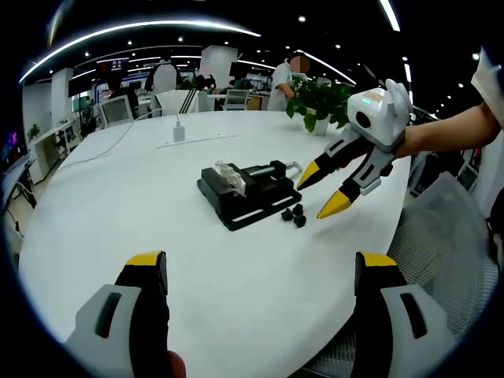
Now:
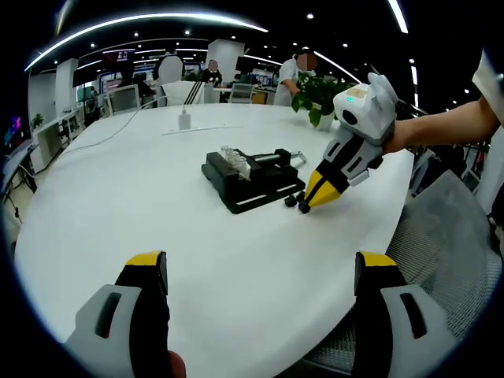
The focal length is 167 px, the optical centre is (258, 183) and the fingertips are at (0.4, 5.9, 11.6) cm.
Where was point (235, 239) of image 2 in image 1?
[232, 257]
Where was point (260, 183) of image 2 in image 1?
[255, 199]
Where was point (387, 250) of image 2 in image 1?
[387, 252]
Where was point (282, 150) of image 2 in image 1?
[277, 162]
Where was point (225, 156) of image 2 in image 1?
[220, 172]
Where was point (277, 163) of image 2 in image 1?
[272, 175]
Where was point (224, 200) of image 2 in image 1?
[220, 217]
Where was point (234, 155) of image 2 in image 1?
[228, 171]
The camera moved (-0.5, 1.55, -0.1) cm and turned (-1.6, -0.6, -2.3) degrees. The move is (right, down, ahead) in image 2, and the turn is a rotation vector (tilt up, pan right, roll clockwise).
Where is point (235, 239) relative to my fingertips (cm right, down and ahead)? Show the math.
Match in image 1: (232, 257)
Lens distortion: too large to triangulate
Depth by eye ≈ 18.5 cm
Right of the camera ≈ -2.7 cm
Down from the camera ≈ 6.6 cm
From the fingertips = (right, down, depth) - fingertips = (-2.7, 6.6, 18.5) - (0.4, 5.9, 11.6) = (-3.1, 0.7, 6.9) cm
Between the fingers? no
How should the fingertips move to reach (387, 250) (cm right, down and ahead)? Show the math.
Match in image 1: (387, 252)
Lens distortion: too large to triangulate
Depth by eye ≈ 19.0 cm
Right of the camera ≈ 20.4 cm
Down from the camera ≈ 10.6 cm
From the fingertips = (right, down, depth) - fingertips = (20.4, 10.6, 19.0) - (0.4, 5.9, 11.6) = (20.0, 4.7, 7.4) cm
Between the fingers? no
